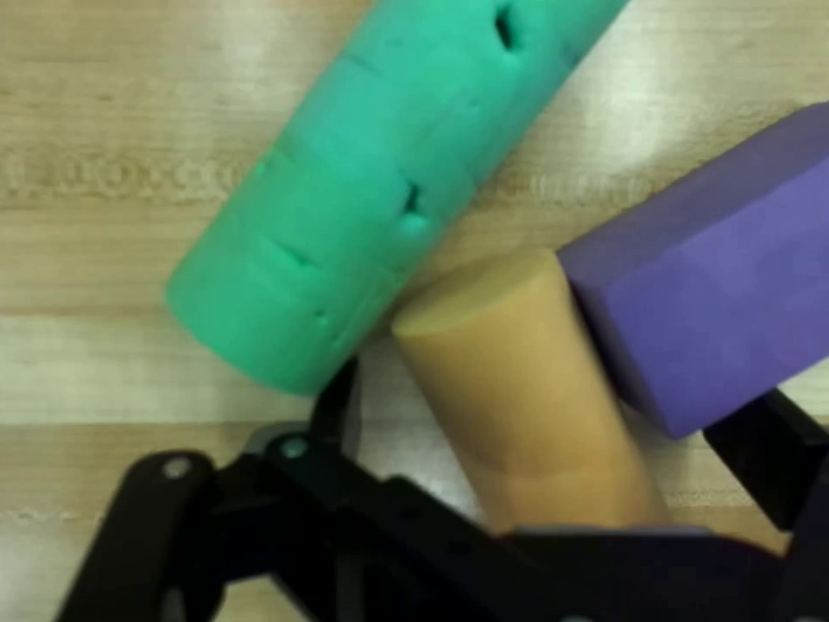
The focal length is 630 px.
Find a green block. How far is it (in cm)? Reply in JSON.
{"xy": [448, 72], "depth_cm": 10.5}
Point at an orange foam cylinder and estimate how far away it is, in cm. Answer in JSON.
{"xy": [490, 335], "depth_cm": 11.5}
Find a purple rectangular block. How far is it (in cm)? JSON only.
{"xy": [805, 238], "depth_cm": 11.4}
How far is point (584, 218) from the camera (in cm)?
15.1
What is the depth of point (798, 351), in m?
0.119
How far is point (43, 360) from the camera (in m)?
0.146
